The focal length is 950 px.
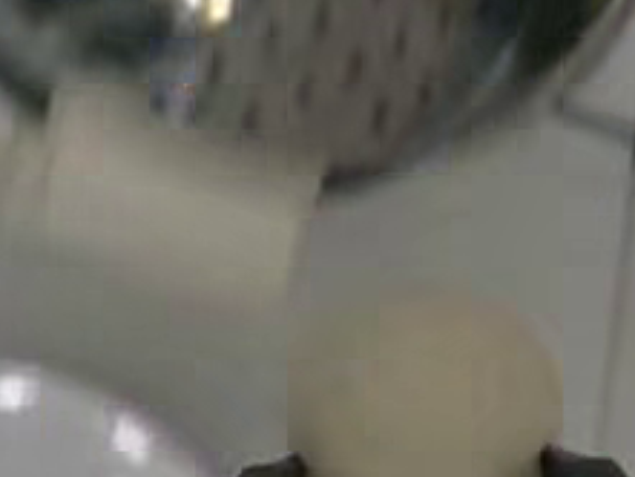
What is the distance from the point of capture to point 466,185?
558 millimetres

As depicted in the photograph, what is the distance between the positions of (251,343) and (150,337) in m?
0.053

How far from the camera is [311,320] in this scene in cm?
51.4

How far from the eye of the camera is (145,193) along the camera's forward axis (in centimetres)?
28.5

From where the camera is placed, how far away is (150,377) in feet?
1.573

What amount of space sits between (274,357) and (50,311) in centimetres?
11.6

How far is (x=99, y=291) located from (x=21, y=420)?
0.240ft

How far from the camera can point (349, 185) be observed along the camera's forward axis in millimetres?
332

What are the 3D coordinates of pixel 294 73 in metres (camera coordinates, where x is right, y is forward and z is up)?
(-0.008, 0.365, 0.063)

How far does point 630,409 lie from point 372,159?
13.46 inches

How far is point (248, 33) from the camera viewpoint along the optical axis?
358mm

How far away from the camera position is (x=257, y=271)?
0.302 m

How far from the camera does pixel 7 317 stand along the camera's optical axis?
0.456 metres

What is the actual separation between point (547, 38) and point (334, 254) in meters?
0.198

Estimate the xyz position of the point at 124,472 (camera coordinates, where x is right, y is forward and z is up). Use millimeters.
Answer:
(-90, 449, -110)

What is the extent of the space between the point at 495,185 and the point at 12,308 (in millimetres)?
281

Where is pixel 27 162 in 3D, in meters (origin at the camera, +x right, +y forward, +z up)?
(-0.099, 0.334, 0.026)

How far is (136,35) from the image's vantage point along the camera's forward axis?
1.119 feet
